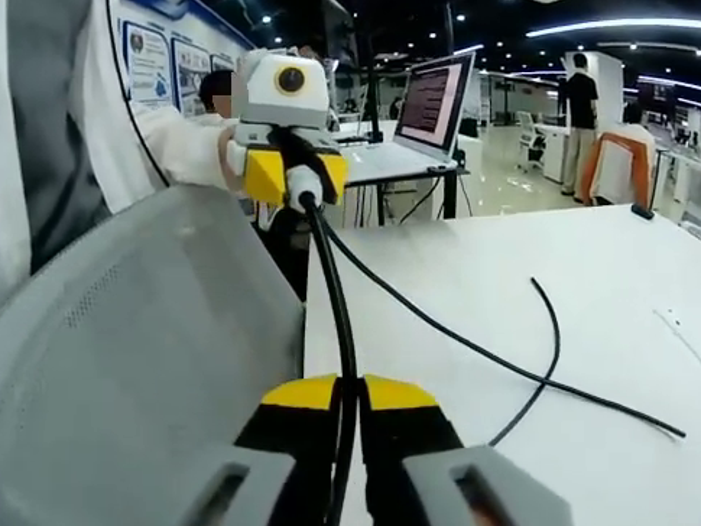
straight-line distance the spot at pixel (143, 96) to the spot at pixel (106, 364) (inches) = 90.8
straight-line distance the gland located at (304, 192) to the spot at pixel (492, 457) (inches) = 6.2
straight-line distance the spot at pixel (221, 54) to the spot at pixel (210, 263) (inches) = 148.8
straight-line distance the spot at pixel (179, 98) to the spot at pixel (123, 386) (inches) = 108.9
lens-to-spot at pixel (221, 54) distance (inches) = 109.5
